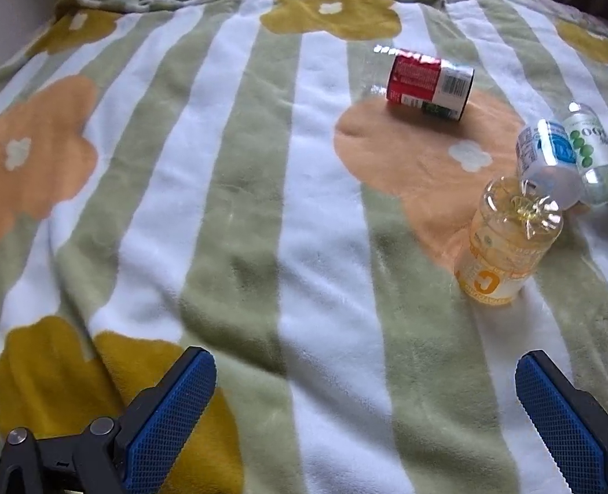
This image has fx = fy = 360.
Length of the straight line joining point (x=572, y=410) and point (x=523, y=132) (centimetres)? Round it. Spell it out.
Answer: Thirty centimetres.
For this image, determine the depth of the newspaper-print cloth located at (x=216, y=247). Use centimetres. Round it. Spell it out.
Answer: No newspaper-print cloth in view.
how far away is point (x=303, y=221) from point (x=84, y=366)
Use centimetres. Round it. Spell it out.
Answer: Twenty centimetres.
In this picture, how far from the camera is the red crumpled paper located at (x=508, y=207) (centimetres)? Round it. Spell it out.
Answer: Not visible.
